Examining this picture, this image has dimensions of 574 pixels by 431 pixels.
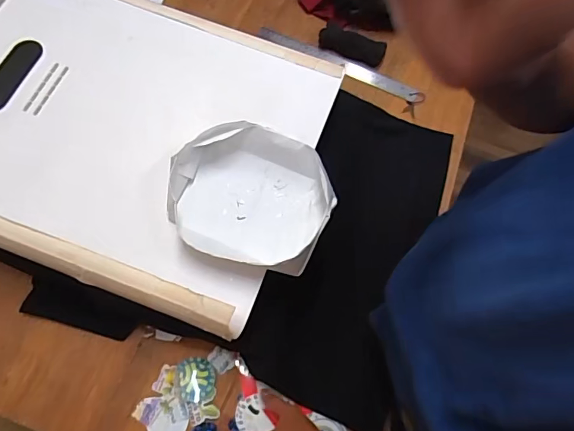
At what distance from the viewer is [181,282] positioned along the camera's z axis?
0.512m

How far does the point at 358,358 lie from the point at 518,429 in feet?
1.234

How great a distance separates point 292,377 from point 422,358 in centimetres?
28.7

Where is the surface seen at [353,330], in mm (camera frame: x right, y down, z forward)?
(109, 188, 720)

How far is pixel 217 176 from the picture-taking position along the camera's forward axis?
1.797 ft

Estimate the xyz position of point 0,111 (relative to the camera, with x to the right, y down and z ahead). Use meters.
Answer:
(-0.374, -0.136, 0.566)

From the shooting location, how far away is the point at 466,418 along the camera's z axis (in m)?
0.403

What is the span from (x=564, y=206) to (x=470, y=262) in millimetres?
94

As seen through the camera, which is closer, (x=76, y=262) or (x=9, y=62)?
(x=76, y=262)

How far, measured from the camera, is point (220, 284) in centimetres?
51.4

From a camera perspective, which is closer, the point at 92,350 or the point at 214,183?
the point at 214,183

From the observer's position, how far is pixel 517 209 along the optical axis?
14.84 inches

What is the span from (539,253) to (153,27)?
566 mm

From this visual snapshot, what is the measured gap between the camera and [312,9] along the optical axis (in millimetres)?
864

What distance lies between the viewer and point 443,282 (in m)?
0.420

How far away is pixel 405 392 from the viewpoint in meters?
0.531

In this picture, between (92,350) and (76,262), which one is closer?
(76,262)

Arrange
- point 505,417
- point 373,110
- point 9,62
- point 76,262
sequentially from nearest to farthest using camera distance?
point 505,417 < point 76,262 < point 9,62 < point 373,110

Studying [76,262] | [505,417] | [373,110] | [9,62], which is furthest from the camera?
[373,110]

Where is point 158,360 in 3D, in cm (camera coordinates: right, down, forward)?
(-18.4, 20.6, 63.0)

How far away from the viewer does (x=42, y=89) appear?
577 mm

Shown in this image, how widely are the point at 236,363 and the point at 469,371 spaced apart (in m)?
0.345

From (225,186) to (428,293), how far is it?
271 millimetres
